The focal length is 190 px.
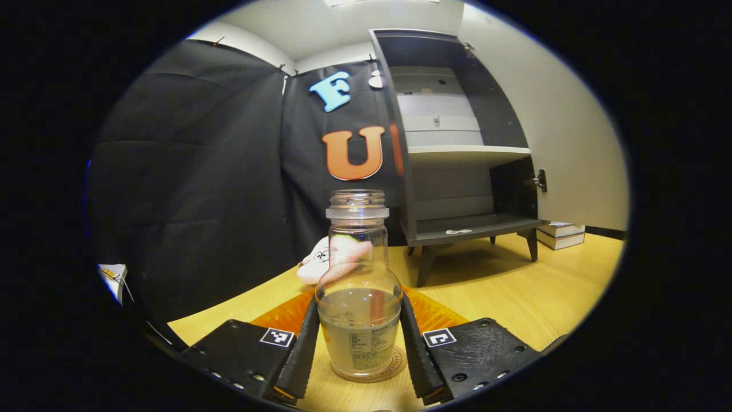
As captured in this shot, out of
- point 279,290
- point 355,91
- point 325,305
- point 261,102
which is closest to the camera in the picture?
point 325,305

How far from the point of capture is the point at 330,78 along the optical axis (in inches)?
35.57

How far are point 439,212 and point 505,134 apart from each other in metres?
0.384

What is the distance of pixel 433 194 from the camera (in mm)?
596

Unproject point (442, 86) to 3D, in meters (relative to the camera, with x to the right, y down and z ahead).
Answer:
(0.336, -0.598, 0.577)

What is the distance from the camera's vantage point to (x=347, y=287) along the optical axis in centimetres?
9.6

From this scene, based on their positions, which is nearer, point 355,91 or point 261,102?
point 261,102

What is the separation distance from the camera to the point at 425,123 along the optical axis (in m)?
0.589

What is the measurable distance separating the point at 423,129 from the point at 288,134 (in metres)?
0.727

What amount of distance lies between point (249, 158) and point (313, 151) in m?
0.332

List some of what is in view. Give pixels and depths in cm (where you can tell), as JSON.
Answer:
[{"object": "clear glass bottle", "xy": [359, 320]}, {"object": "dark handle", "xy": [540, 180]}, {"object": "round coaster", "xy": [398, 361]}, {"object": "pink plush toy", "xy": [320, 260], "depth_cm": 42.4}, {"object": "grey cabinet", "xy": [457, 149], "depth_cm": 32.0}]

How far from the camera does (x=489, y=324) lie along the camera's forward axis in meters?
0.057

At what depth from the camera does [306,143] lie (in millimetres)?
890

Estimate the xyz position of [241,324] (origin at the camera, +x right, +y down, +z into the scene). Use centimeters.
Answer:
(-6.6, 7.0, 6.1)

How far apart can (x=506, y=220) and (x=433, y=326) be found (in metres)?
0.457

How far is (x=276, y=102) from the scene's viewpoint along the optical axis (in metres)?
0.837

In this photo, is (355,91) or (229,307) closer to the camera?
(229,307)

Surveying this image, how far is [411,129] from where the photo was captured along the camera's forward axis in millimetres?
598
